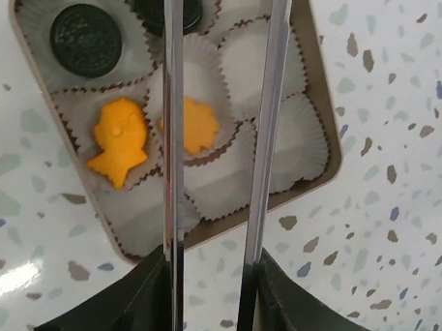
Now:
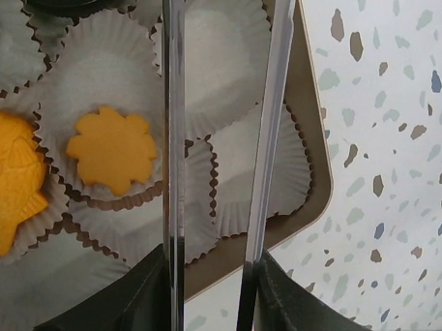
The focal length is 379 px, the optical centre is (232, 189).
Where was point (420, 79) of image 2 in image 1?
[425, 88]
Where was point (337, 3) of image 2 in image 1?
[351, 29]
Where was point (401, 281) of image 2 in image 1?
[418, 263]
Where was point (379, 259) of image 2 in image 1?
[396, 240]
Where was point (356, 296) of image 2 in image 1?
[375, 270]
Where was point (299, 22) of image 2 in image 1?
[316, 40]
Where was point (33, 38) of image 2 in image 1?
[148, 50]
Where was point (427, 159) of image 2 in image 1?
[437, 155]
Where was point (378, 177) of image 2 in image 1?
[391, 167]
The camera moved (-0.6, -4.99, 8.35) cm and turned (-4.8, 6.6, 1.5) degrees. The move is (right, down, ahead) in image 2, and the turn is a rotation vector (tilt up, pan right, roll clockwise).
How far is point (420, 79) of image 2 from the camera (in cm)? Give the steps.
Match in image 1: (425, 88)
Lens distortion: small
Corrected for the turn = (425, 88) rotated by (4.8, -6.6, -1.5) degrees = (374, 55)
Shift in x = 374 - 420 = -46 px
Pixels from centre = 374 - 232 = 142 px
Depth = (focal length × move right - pixels from centre × move ahead) / shift = (379 × (-0.6) - 142 × 8.35) / (-46) = (-227.4 - 1185.7) / (-46) = -1413.1 / (-46) = 30.7 cm
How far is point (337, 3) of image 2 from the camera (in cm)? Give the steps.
Match in image 1: (351, 29)
Lens distortion: small
Corrected for the turn = (351, 29) rotated by (4.8, -6.6, -1.5) degrees = (304, -7)
Shift in x = 304 - 337 = -33 px
Pixels from centre = 304 - 232 = 72 px
Depth = (focal length × move right - pixels from centre × move ahead) / shift = (379 × (-0.6) - 72 × 8.35) / (-33) = (-227.4 - 601.2) / (-33) = -828.6 / (-33) = 25.1 cm
